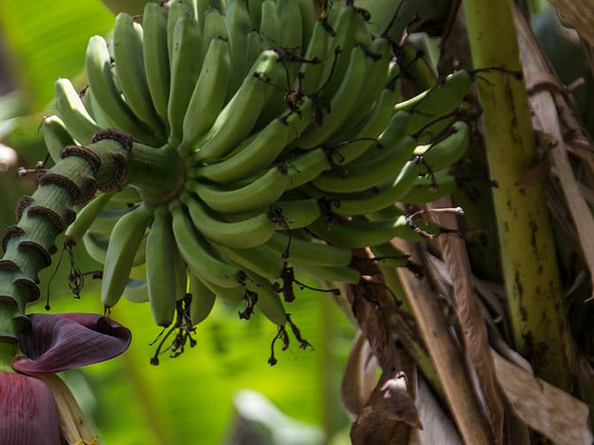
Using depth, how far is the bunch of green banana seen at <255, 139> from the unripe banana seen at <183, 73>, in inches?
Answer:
Straight line: 3.7 in.
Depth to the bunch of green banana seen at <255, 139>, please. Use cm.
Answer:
I'd estimate 131.1 cm.
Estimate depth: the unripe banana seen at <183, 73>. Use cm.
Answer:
About 135.2 cm.
